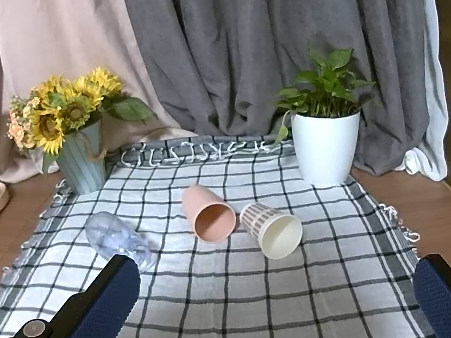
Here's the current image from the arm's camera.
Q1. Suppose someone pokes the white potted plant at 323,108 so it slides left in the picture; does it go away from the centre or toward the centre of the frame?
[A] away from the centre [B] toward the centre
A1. [B] toward the centre

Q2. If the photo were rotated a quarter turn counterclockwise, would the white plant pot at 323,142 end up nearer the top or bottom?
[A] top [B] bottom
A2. [A] top

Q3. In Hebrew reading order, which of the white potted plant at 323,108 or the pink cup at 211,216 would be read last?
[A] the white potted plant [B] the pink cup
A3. [B] the pink cup

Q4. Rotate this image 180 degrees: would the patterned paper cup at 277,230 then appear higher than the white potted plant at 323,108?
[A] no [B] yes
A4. [B] yes

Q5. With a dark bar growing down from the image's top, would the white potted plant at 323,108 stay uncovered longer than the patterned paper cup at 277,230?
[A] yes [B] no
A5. [B] no

